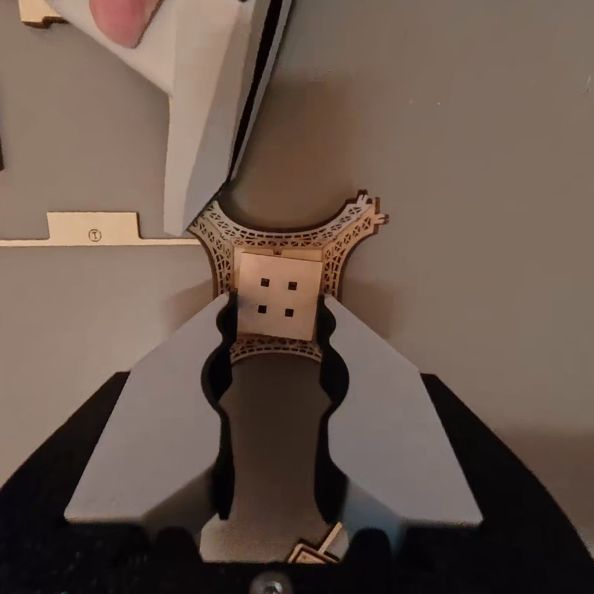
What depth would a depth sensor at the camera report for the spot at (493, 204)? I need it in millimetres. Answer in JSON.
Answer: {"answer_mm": 179}
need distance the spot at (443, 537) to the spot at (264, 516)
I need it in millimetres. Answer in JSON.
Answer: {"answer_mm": 134}
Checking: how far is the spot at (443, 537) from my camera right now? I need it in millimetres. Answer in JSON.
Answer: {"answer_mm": 58}
